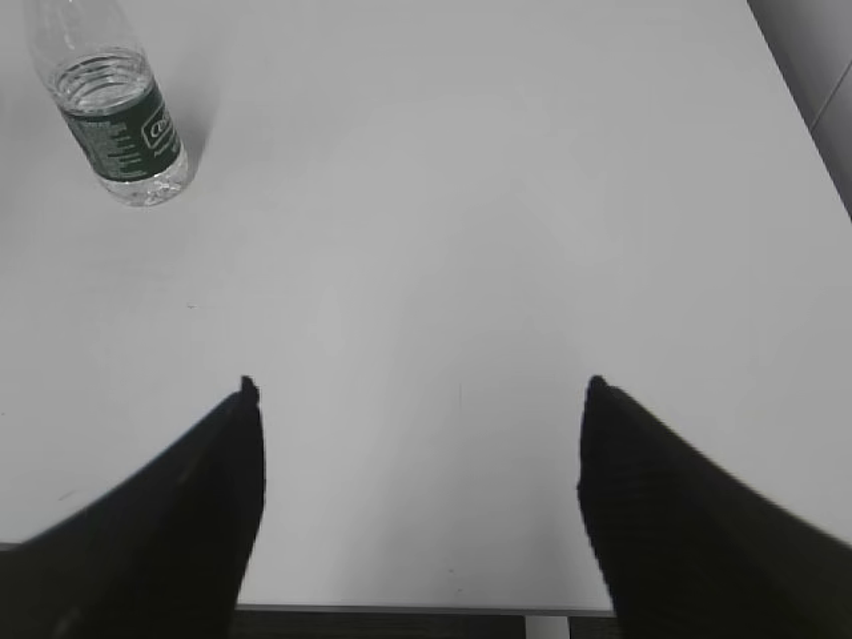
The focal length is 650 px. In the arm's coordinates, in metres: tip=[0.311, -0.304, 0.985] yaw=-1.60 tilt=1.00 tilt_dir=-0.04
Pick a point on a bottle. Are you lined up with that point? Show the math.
Bottle: at (89, 60)
Spot straight below the gripper: (412, 604)
Error right in the image: about -0.180 m
Error up in the image: about 0.272 m
Image right, in the arm's axes = (cos(yaw), sin(yaw)) = (cos(-1.60), sin(-1.60)) = (-0.029, -1.000)
Image up, in the arm's axes = (-sin(yaw), cos(yaw)) = (1.000, -0.029)
Move = error right * image right + error up * image up = -0.180 * (-0.029, -1.000) + 0.272 * (1.000, -0.029) = (0.277, 0.172) m
Target = tip + move = (0.311, -0.304) + (0.277, 0.172) = (0.588, -0.132) m
Distance to move = sqrt(0.277^2 + 0.172^2) = 0.326 m
Lined up (within 0.02 m)? 0.326 >= 0.02, so no
